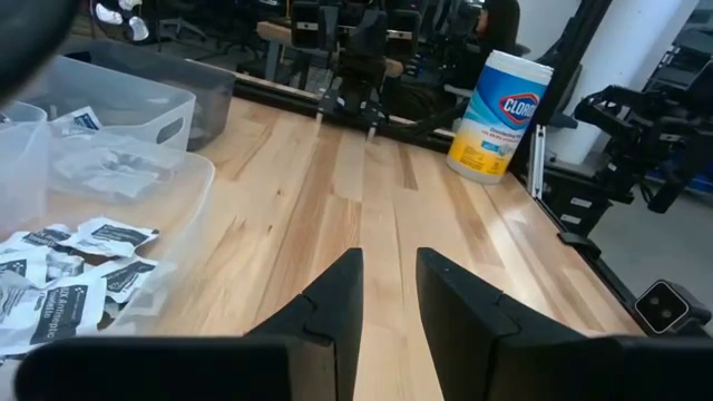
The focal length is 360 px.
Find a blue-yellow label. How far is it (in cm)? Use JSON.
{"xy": [498, 106], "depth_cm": 59.0}
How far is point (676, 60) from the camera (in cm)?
405.1
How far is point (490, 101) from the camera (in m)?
0.594
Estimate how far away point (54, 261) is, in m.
0.248
